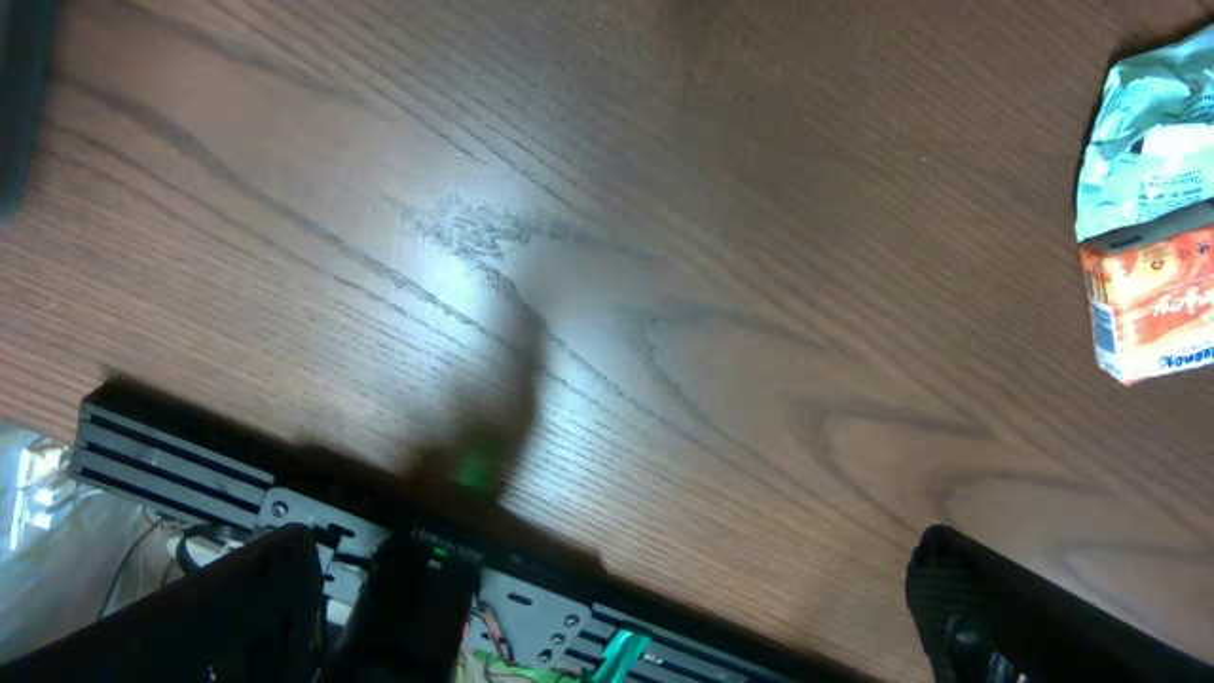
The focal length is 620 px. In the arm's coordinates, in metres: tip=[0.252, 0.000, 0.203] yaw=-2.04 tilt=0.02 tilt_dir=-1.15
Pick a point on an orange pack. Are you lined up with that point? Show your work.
Orange pack: at (1148, 262)
Spot straight below the gripper: (605, 216)
Error right in the image ≈ 0.244 m
Error up in the image ≈ -0.012 m
Image right, in the arm's axes = (cos(yaw), sin(yaw)) = (cos(-2.04), sin(-2.04)) = (-0.452, -0.892)
Image up, in the arm's axes = (-sin(yaw), cos(yaw)) = (0.892, -0.452)
Move = error right × image right + error up × image up = 0.244 × (-0.452, -0.892) + (-0.012) × (0.892, -0.452) = (-0.121, -0.212) m
Goal = tip + move = (0.252, 0.000) + (-0.121, -0.212) = (0.131, -0.212) m
Distance to move = √((-0.121)² + (-0.212)²) = 0.244 m
Lined up (within 0.02 m)? 0.244 ≥ 0.02, so no
